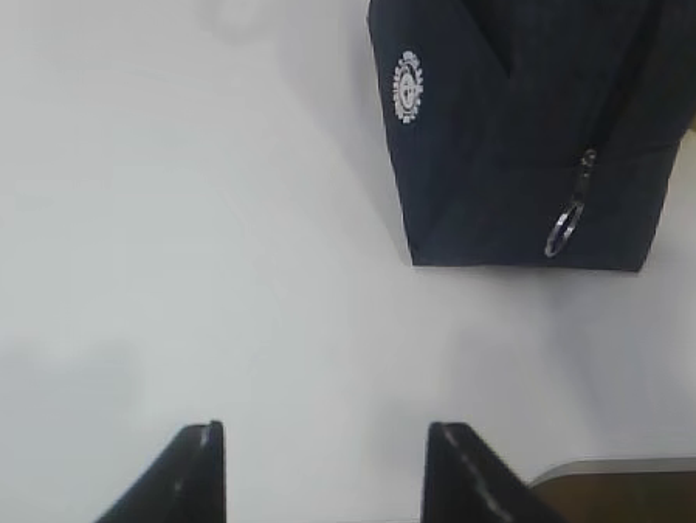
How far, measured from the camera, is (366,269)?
41.3 centimetres

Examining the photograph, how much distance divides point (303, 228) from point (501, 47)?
0.152 metres

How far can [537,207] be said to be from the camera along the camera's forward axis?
1.238ft

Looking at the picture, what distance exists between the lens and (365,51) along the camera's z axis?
1.685ft

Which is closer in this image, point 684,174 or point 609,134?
point 609,134

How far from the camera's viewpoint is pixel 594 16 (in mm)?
303

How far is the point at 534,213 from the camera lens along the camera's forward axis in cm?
38.0

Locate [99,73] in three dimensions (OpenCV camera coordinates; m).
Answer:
(-0.155, -0.117, 0.475)

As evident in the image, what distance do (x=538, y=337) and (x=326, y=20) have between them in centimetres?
26.5

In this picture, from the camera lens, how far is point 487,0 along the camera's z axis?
326 millimetres

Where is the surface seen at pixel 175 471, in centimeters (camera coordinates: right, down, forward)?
(-2.2, 2.7, 9.6)

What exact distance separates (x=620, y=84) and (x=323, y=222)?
171mm

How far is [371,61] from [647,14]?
228 mm

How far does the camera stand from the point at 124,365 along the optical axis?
0.365 metres

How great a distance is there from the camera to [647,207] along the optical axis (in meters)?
0.399

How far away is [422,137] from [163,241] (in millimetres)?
148

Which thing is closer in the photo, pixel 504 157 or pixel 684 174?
pixel 504 157

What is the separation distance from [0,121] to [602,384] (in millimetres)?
366

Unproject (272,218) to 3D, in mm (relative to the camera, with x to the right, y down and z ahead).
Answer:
(-43, -24, 426)

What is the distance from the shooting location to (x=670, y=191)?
18.61 inches
